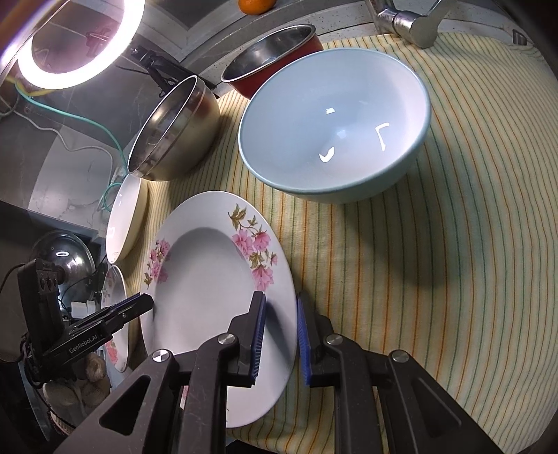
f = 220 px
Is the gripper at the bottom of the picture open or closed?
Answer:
The gripper looks nearly closed, with only a narrow gap between its fingers.
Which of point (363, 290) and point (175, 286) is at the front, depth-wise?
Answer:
Point (363, 290) is closer to the camera.
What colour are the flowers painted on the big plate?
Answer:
Pink
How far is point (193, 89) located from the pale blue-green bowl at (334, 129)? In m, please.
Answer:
Approximately 0.145 m.
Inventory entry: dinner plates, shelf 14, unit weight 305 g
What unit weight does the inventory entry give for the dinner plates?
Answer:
The entry gives a unit weight of 305 g.
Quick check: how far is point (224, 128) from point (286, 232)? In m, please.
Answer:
About 0.172 m.
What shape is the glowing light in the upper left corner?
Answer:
Ring
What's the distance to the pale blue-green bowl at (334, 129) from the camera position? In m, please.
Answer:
It's 0.139 m away.
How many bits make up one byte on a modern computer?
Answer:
Eight bits
